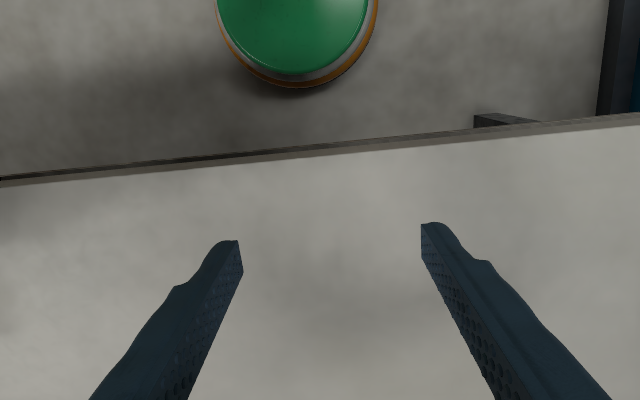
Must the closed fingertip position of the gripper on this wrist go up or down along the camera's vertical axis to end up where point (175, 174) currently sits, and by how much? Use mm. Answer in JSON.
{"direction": "up", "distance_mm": 50}

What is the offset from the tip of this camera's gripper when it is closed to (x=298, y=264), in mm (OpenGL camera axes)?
(-30, -56, -277)

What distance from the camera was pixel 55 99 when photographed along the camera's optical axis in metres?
1.117

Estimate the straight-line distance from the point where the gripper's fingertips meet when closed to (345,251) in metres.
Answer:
0.274

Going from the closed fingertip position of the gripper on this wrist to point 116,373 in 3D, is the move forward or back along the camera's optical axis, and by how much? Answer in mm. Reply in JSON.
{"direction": "back", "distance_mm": 76}

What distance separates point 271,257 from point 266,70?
62.9cm

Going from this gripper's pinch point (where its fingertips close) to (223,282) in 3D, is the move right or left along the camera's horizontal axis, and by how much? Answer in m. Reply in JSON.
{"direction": "left", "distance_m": 0.041}

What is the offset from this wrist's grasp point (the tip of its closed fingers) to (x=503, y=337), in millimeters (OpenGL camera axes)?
(40, -11, 77)

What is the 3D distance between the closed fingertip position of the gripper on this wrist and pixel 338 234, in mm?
265

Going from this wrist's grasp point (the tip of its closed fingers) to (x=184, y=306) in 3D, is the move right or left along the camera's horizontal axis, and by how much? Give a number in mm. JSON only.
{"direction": "left", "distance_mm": 47}

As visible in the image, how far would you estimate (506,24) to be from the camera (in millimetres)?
1025

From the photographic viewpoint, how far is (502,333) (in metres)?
0.091

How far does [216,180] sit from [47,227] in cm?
21.4

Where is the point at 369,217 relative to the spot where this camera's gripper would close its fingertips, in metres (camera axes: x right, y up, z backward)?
(0.052, 0.002, -0.256)

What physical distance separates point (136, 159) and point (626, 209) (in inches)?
47.31

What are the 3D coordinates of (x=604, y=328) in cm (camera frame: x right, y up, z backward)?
(35.5, -16.0, -46.1)

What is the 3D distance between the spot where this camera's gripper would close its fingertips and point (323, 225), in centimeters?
26.0

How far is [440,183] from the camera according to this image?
0.408 metres

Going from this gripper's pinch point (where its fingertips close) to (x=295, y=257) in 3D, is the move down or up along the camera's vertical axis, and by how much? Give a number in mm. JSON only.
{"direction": "down", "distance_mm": 47}

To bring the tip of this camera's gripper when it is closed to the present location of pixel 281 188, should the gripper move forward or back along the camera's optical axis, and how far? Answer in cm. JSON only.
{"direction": "forward", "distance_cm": 24.8}
